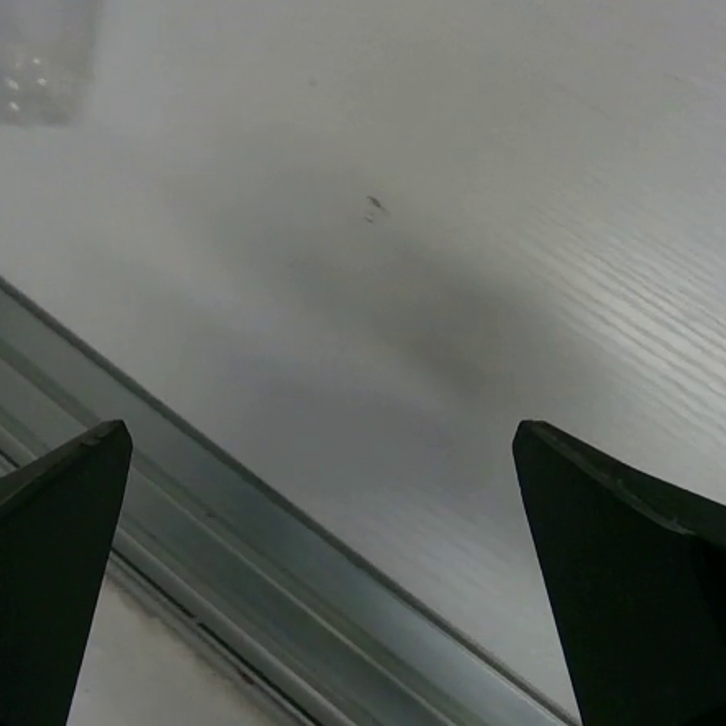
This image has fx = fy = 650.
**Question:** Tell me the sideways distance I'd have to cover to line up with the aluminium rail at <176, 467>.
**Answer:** left 0.062 metres

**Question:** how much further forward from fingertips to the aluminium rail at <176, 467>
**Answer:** ~0.060 metres

